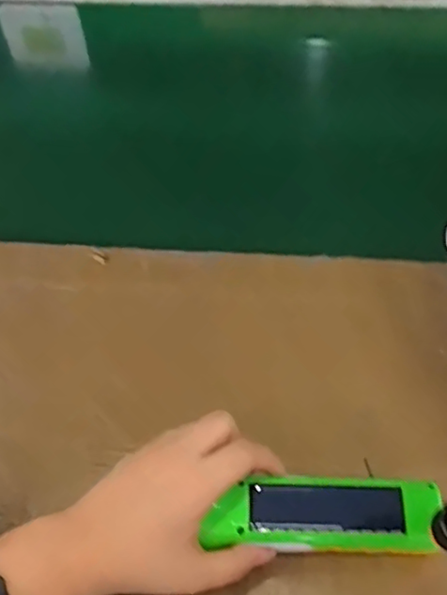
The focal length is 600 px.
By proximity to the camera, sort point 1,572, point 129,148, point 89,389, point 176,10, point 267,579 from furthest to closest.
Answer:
point 129,148 > point 176,10 > point 89,389 > point 267,579 > point 1,572

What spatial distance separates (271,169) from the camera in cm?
97.5

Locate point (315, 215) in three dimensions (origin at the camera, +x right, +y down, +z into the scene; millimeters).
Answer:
(153, -134, 1021)

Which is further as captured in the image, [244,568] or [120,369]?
[120,369]

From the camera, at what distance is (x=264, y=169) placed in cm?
97.3

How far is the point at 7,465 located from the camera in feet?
1.368

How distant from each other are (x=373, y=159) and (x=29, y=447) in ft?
2.431

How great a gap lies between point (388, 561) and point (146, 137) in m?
0.703

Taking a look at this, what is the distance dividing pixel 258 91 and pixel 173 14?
0.162 meters

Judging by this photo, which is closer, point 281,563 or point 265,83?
point 281,563

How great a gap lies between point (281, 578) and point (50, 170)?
666 millimetres

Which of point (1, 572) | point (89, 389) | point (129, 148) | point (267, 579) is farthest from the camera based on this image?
point (129, 148)

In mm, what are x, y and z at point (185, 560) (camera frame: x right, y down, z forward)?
(-21, 143, 312)

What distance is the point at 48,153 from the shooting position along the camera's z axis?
84.1 centimetres

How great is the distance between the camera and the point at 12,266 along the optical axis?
0.505 m

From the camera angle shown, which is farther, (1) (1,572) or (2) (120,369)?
(2) (120,369)

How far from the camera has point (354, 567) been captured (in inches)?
14.10

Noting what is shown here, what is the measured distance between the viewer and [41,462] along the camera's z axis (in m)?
0.425

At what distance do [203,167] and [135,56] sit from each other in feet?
0.616

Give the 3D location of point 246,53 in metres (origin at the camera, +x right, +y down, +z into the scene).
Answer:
(0.032, -0.338, 0.880)

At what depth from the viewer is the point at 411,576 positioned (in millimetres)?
353

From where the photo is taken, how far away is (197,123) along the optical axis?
3.006 feet
